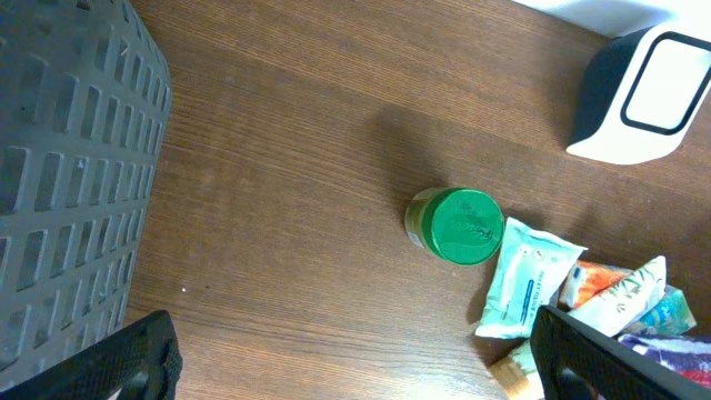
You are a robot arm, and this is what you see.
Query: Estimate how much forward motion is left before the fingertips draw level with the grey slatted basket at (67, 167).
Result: Estimated 0.096 metres.
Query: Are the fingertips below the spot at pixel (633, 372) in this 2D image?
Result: No.
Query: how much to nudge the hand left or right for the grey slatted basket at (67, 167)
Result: Just about 0.144 metres to the left.
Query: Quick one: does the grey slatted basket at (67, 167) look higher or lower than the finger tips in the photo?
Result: The grey slatted basket at (67, 167) is higher in the photo.
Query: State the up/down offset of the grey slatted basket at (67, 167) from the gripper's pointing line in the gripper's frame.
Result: 0.009 metres up in the wrist view.
